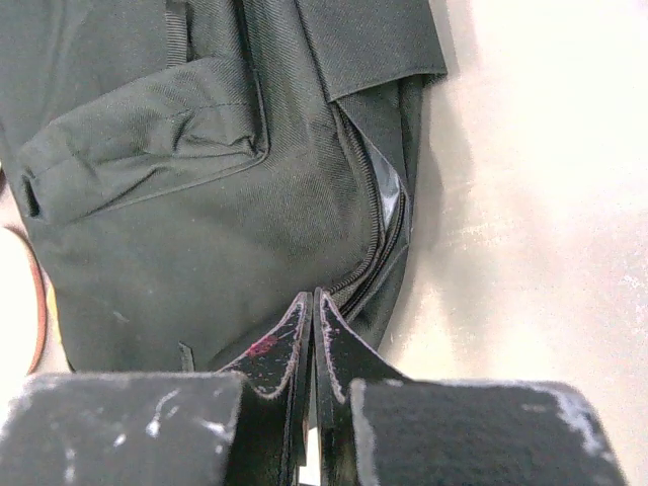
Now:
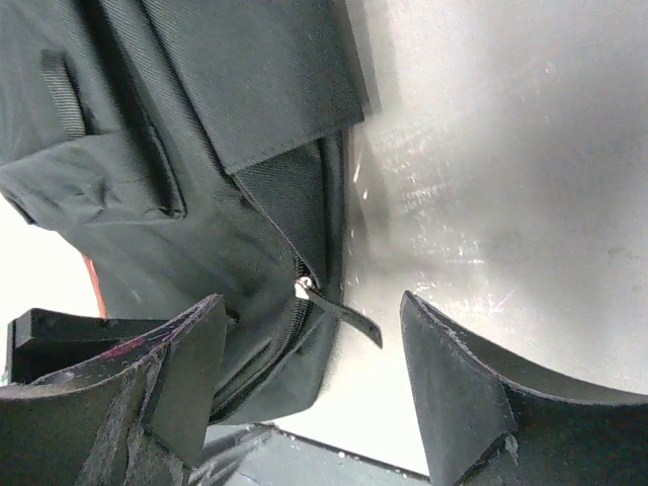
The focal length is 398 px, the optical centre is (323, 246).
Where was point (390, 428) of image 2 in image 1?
hidden
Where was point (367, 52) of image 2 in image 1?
[434, 125]
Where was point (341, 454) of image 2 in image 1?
out of view
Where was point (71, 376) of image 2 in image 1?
on the gripper
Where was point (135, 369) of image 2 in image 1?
on the gripper
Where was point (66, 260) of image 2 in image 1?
[8, 291]
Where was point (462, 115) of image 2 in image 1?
[509, 178]
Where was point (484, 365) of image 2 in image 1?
on the gripper
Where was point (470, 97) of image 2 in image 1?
[516, 166]
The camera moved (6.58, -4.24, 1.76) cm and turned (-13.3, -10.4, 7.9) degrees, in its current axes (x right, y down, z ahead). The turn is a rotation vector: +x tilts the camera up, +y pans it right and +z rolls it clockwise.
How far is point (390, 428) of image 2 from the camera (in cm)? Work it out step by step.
In image 1: hidden, so can't triangulate
Depth ≈ 22.4 cm
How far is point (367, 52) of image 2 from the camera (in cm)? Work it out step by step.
In image 1: (434, 125)
Lens distortion: small
Corrected for the turn = (434, 125) rotated by (13.3, 10.4, -7.9) degrees = (507, -23)
Disparity in x = 507 - 367 = 140 px
Pixels from centre = 507 - 323 = 184 px
Depth = (focal length * move right - pixels from centre * move ahead) / disparity = (398 * 6.58 - 184 * 1.76) / 140 = (2618.84 - 323.84) / 140 = 2295 / 140 = 16.4 cm
